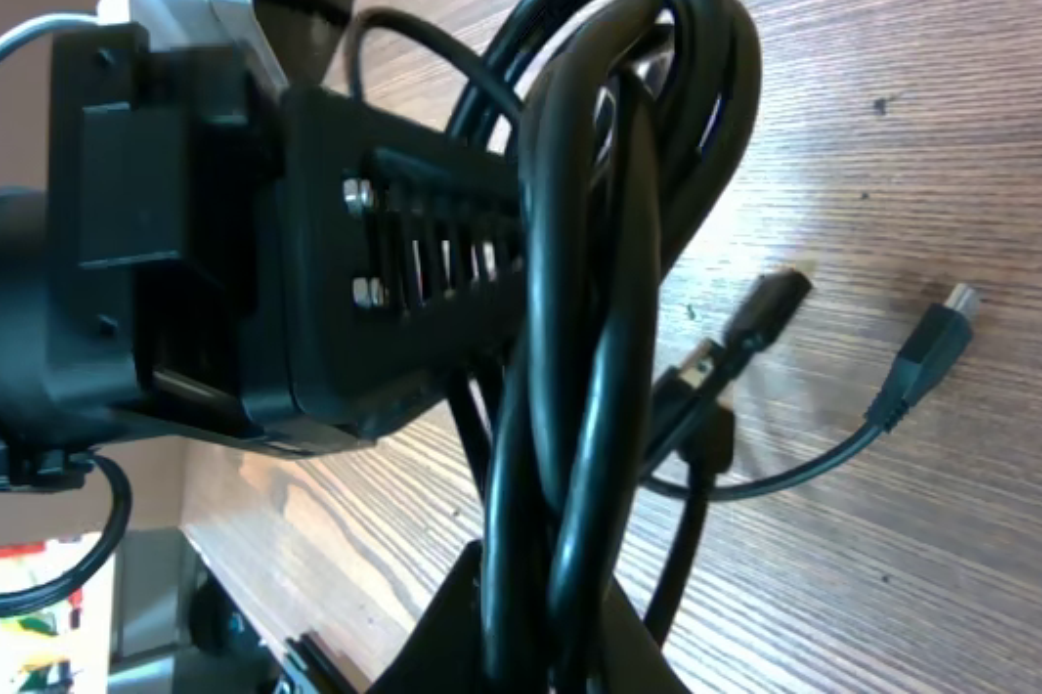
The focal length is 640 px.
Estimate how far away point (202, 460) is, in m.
0.786
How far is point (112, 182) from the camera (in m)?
0.095
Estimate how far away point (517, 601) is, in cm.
6.7
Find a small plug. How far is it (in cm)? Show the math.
Location: (939, 341)
Edges: (882, 425), (973, 288)
Size in pixels = √((973 - 882)² + (425 - 288)²) = 164 px
True size ≈ 5.3 cm
Depth = focal length · true size / size in pixels = 640 · 5.3 / 164 = 20.7 cm
